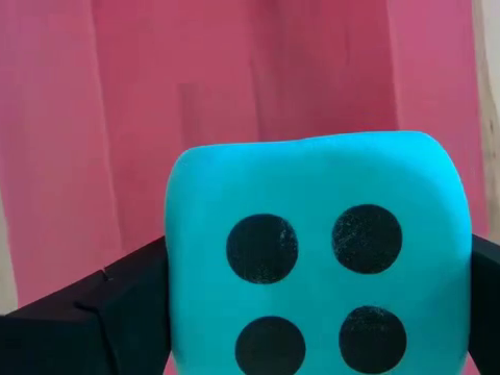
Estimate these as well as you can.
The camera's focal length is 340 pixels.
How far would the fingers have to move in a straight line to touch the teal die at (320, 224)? About 3.2 centimeters from the teal die at (320, 224).
